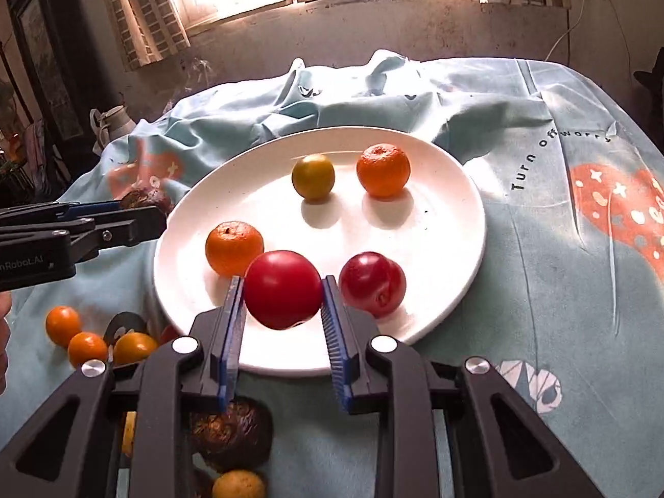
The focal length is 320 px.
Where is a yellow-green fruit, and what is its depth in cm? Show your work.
Position in the image: (313, 176)
Opposite edges: (313, 154), (313, 204)
Apparent size = 204 - 154 = 50 px
True size ≈ 4.3 cm
Depth = focal length · true size / apparent size = 320 · 4.3 / 50 = 27.5 cm
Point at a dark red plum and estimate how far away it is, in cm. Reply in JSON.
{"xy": [372, 284], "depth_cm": 16.2}
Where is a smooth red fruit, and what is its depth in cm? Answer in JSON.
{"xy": [284, 289], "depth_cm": 10.3}
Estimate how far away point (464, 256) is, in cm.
16.8
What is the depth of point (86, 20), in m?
1.17
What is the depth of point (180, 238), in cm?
26.2
